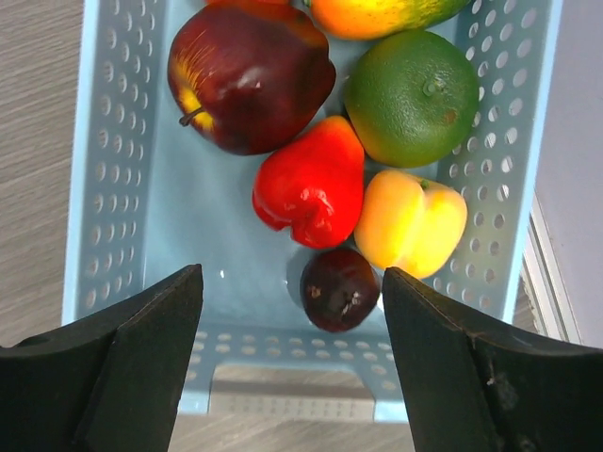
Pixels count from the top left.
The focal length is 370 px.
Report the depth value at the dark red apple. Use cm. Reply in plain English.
The camera is 16.4 cm from the dark red apple.
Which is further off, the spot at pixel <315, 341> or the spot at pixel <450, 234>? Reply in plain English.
I think the spot at pixel <315, 341>.
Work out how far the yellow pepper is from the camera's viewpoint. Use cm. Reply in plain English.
It's roughly 19.8 cm from the lens.
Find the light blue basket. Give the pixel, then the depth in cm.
<113, 189>, 17.5 cm
